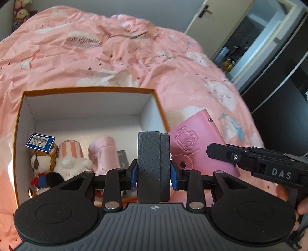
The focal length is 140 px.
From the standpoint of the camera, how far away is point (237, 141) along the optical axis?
0.364 m

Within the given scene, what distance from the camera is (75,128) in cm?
31.8

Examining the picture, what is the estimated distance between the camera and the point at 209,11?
1469 mm

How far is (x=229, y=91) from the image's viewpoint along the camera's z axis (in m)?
0.623

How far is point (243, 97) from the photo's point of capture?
1.836 metres

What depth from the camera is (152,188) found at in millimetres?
127

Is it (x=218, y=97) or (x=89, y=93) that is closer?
(x=89, y=93)

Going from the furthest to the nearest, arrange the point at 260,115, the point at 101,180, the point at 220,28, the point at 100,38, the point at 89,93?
1. the point at 220,28
2. the point at 260,115
3. the point at 100,38
4. the point at 89,93
5. the point at 101,180

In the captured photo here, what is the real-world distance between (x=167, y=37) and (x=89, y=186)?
1.241 meters

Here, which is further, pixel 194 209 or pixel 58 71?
pixel 58 71

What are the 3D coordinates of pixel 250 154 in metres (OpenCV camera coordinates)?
(0.099, 0.027, 0.124)

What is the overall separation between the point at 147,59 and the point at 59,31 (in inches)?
18.18

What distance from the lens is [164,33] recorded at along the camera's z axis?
103.4 cm

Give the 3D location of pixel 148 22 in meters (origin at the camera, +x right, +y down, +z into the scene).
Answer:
(-0.054, -0.843, 0.913)

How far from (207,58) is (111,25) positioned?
84.7 cm

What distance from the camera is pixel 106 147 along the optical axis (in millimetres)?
239

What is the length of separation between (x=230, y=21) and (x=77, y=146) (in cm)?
267.4
